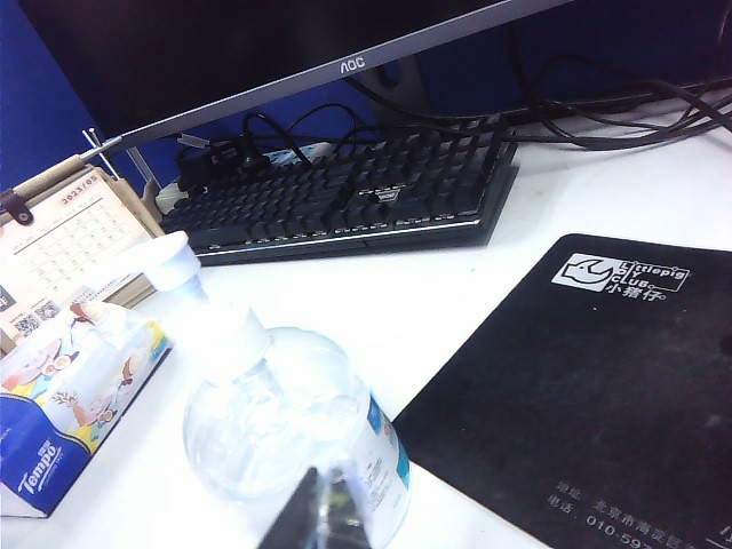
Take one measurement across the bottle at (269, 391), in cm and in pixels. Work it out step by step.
Physical size ≈ 7.4 cm
Endpoints: (186, 445), (338, 347)
Size in the image = √((338 − 186)² + (445 − 347)²) = 181 px
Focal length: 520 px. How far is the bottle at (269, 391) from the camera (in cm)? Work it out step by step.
Depth = focal length × physical size / size in the image = 520 × 7.4 / 181 = 21.3 cm
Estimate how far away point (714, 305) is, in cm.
28.2
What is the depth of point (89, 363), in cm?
36.7
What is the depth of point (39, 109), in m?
0.75
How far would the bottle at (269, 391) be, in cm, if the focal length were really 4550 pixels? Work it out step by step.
Depth = focal length × physical size / size in the image = 4550 × 7.4 / 181 = 186.0 cm
